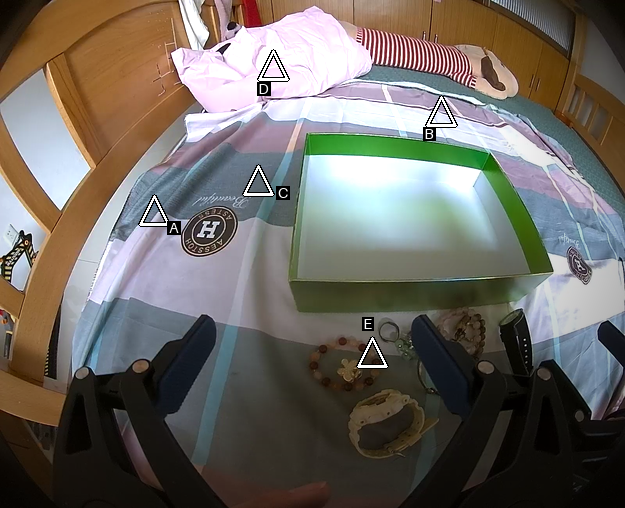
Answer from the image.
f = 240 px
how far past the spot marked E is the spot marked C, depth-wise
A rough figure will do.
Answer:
Around 0.14 metres deeper.
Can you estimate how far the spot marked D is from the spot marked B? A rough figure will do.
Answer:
Roughly 0.45 metres in a straight line.
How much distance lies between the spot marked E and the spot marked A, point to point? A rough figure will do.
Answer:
Just about 0.33 metres.
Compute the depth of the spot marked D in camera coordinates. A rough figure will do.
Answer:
Looks like 0.47 metres.
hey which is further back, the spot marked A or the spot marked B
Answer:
The spot marked B is further away.
